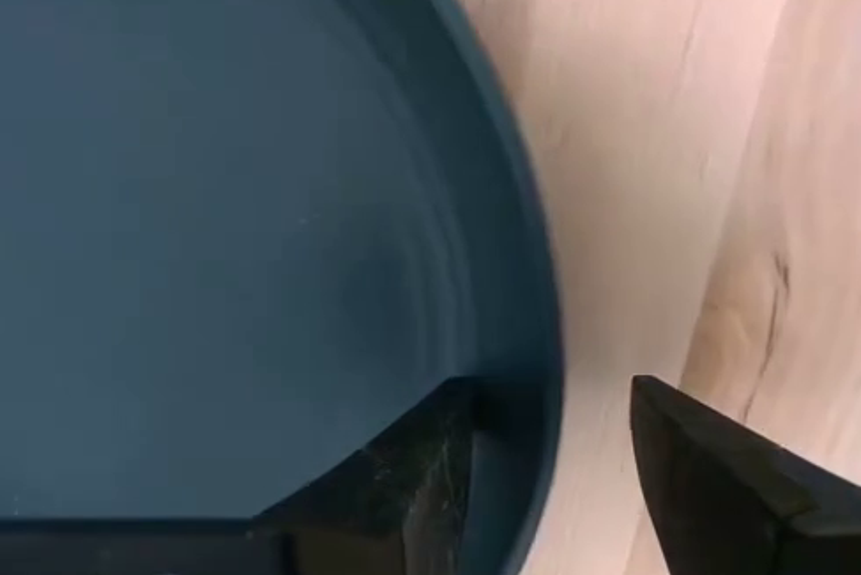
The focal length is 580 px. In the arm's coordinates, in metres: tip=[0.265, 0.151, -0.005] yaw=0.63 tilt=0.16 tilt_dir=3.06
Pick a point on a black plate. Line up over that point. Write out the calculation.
Black plate: pixel (246, 239)
Spot straight below the gripper: (558, 394)
Offset right in the image ≈ -0.062 m
Offset up in the image ≈ 0.028 m
Image right, in the arm's axes = (cos(yaw), sin(yaw)) = (cos(0.63), sin(0.63)) = (0.808, 0.589)
Image up, in the arm's axes = (-sin(yaw), cos(yaw)) = (-0.589, 0.808)
Move = offset right × image right + offset up × image up = -0.062 × (0.808, 0.589) + 0.028 × (-0.589, 0.808) = (-0.067, -0.014) m
Goal = tip + move = (0.265, 0.151) + (-0.067, -0.014) = (0.198, 0.137) m
Distance to move = √((-0.067)² + (-0.014)²) = 0.068 m
Lined up to begin with (within 0.02 m)? 0.068 ≥ 0.02, so no
